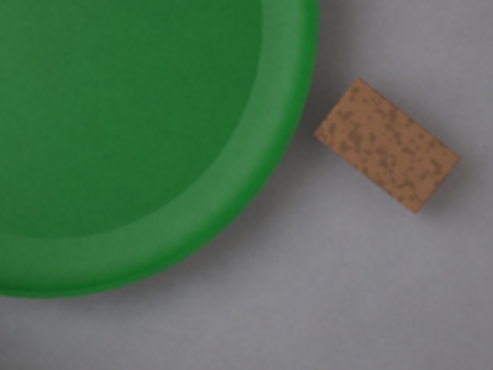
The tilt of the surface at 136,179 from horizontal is 0°.
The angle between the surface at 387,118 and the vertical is 90°.
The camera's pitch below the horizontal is 83°.
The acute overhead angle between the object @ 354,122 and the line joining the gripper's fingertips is 38°.
